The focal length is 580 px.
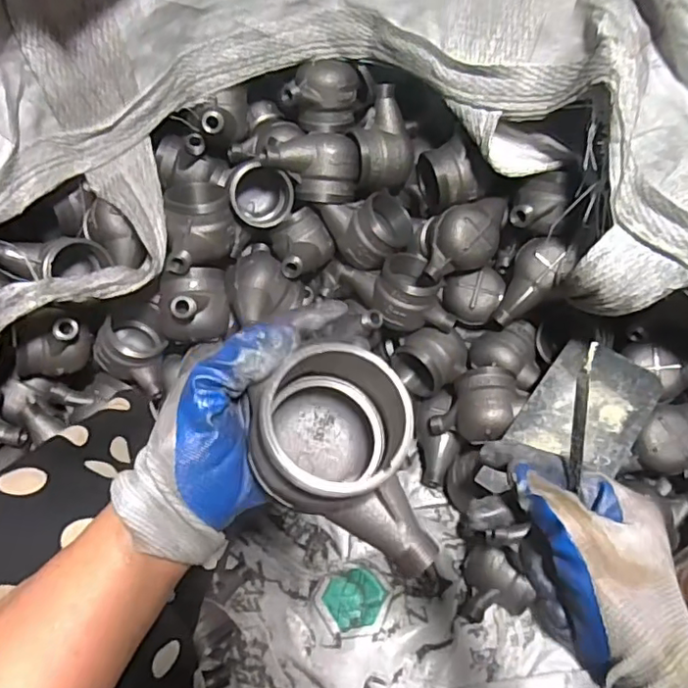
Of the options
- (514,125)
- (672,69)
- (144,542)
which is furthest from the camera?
(514,125)

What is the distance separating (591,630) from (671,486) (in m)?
0.55

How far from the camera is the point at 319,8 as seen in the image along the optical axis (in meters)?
0.70

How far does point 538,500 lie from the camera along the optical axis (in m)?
0.31

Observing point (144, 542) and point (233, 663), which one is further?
point (233, 663)

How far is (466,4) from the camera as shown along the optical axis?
25.11 inches

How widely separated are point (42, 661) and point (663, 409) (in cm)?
66.5

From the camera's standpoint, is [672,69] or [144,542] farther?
[672,69]

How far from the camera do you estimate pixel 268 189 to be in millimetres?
773

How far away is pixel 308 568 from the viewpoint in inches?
29.64

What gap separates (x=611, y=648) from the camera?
10.89 inches

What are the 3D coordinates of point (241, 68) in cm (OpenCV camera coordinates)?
(-12.8, -34.4, 71.7)

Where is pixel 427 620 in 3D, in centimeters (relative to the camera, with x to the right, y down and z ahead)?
(10.3, 34.0, 70.7)

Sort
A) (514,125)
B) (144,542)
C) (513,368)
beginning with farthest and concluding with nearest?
(513,368) > (514,125) > (144,542)

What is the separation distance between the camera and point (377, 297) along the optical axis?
28.80 inches

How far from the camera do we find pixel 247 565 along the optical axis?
75.8 cm

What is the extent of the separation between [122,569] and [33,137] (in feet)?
1.75

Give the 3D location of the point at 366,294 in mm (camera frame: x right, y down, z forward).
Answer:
(29, -65, 756)

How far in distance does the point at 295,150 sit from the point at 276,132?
92 millimetres

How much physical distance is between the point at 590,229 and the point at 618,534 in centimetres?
44.1

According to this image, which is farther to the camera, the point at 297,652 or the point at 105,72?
the point at 297,652

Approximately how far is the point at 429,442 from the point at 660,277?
352mm

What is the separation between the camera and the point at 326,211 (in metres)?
0.73
